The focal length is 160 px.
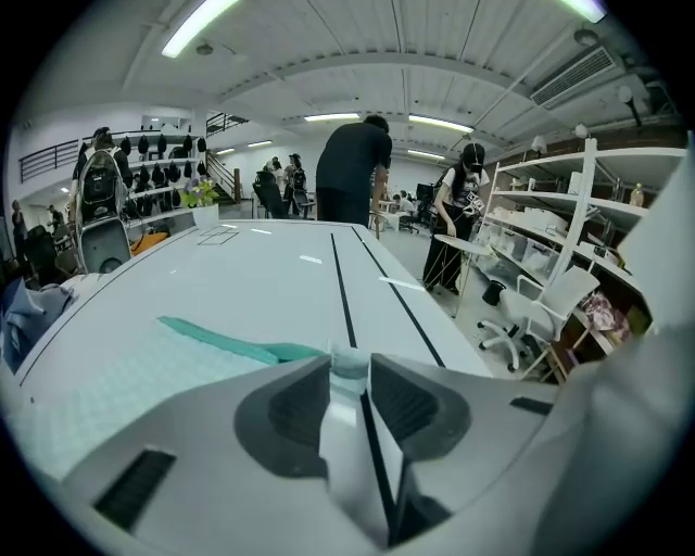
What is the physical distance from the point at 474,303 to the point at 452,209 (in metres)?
1.085

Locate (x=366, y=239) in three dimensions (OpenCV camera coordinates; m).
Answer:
(0.049, -0.100, 0.429)

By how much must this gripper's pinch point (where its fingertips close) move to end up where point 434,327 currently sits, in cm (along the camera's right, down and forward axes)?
(9.2, 0.5, 6.2)

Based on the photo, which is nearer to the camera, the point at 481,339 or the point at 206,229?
the point at 206,229

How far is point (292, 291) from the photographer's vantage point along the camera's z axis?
20.7 centimetres

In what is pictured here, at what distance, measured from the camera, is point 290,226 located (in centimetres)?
47.5

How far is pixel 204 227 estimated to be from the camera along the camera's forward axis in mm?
398

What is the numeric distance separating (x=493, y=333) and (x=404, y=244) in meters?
2.494

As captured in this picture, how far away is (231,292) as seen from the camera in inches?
7.41

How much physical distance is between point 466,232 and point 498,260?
1.063m

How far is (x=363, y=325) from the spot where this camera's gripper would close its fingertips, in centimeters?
5.9

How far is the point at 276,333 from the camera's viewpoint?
0.479ft

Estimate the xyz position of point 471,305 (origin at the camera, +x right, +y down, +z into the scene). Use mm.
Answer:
(1380, 323, 1562)

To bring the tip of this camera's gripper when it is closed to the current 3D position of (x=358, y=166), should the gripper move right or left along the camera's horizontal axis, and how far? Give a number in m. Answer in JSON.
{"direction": "right", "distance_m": 0.061}

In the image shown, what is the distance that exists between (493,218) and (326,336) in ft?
10.710

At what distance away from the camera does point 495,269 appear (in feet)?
6.251

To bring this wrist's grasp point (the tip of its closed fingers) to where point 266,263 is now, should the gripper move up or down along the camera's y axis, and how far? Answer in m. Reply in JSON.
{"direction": "up", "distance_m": 0.077}

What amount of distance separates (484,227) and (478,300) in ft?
4.882

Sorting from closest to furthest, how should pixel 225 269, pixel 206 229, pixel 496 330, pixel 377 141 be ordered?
1. pixel 225 269
2. pixel 206 229
3. pixel 377 141
4. pixel 496 330

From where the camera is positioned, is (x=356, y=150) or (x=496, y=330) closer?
(x=356, y=150)

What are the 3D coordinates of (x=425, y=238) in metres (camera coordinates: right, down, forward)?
(2.098, -1.051, 4.160)

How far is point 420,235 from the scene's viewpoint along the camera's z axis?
4.454 m

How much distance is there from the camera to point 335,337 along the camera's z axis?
151mm

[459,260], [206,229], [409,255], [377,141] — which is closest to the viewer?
[206,229]

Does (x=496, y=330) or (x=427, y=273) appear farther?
(x=427, y=273)

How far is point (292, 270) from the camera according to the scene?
0.251m

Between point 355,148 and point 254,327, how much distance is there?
3.816 feet
